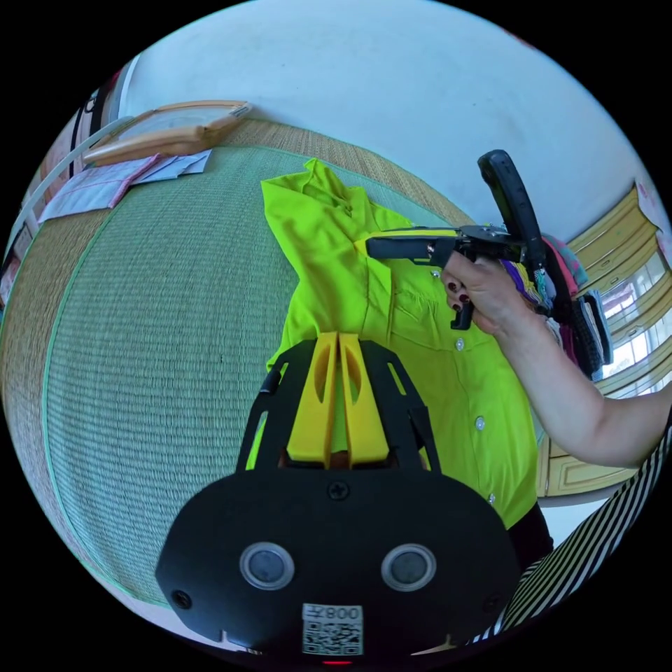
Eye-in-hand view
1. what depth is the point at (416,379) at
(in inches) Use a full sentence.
The point at (416,379) lies at roughly 9.4 in from the camera.
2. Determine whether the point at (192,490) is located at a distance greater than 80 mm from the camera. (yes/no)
Yes.
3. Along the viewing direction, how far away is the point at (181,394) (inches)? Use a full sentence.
The camera is separated from the point at (181,394) by 5.4 in.
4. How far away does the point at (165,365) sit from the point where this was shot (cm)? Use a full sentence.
In camera coordinates, the point at (165,365) has a depth of 13.8 cm.
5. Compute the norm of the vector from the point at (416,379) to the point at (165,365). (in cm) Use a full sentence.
The segment joining the point at (416,379) and the point at (165,365) has a length of 27.8 cm.
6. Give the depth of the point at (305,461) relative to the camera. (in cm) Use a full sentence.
The distance from the camera to the point at (305,461) is 6.0 cm.
